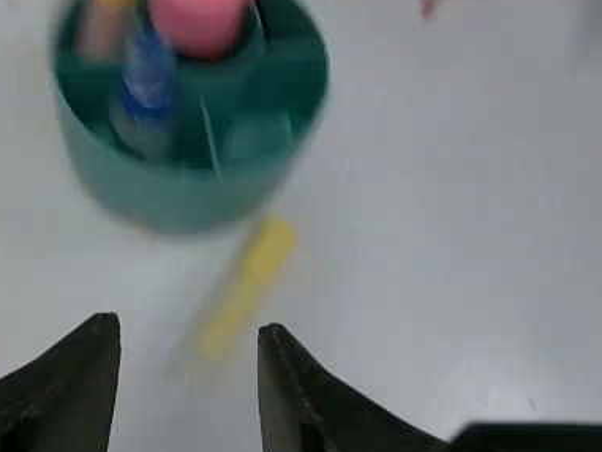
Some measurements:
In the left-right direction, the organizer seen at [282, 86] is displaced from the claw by 4.7 centimeters right.
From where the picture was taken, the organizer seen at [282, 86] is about 37.4 centimeters away.
